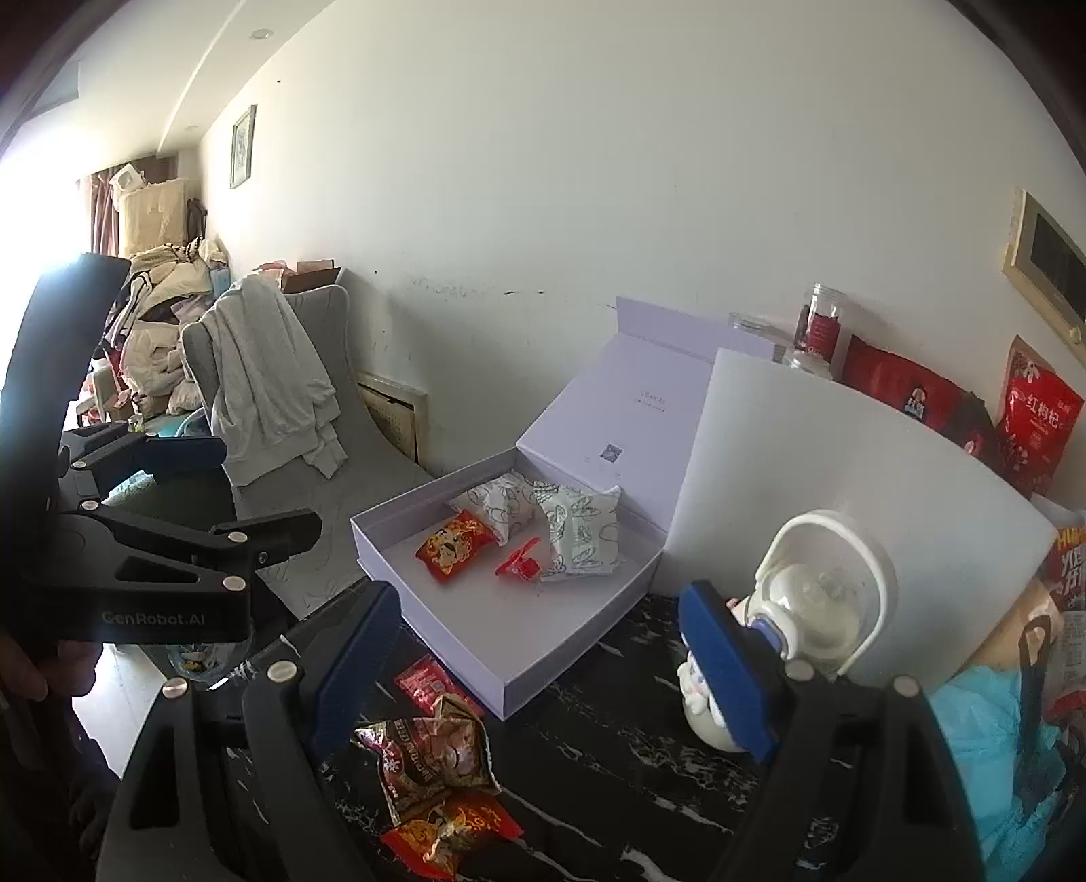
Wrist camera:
Is the small red fan nearer to the camera than the open lilac box, or the other way round?
The open lilac box

Depth reading at the white Cinnamoroll bottle?
Approx. 18.3 centimetres

Tell me which of the flat red sachet and the brown-red snack bag is more distant from the lens.
The flat red sachet

is the red snack packet over 2 centimetres wide
Yep

distance from camera to the red snack packet?
Approx. 39.2 centimetres

